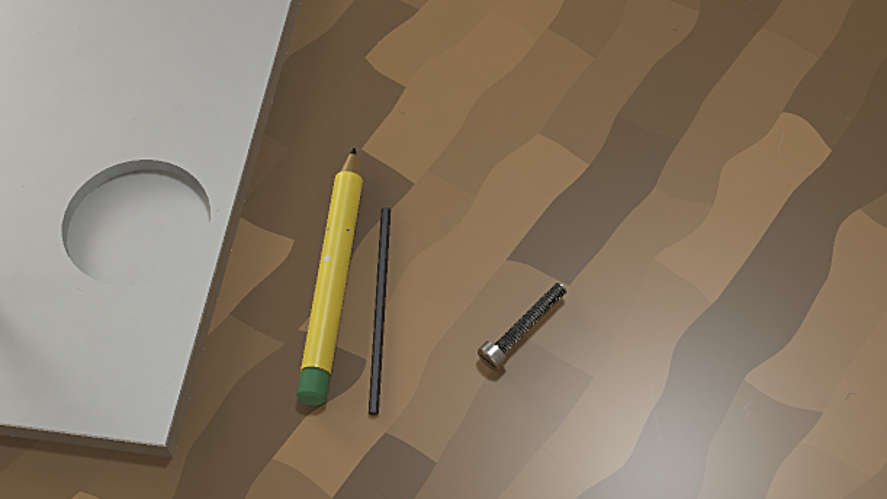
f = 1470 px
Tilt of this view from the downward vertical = 31°
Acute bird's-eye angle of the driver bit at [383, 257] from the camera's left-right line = 88°
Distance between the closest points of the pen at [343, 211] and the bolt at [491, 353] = 5 centimeters
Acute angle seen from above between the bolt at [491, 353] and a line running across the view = 46°
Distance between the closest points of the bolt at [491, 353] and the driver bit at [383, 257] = 3 centimeters
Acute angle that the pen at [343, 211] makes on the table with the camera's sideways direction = 83°
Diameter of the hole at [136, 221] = 5 centimeters
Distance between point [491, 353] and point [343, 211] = 7 centimeters
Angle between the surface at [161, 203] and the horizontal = 0°
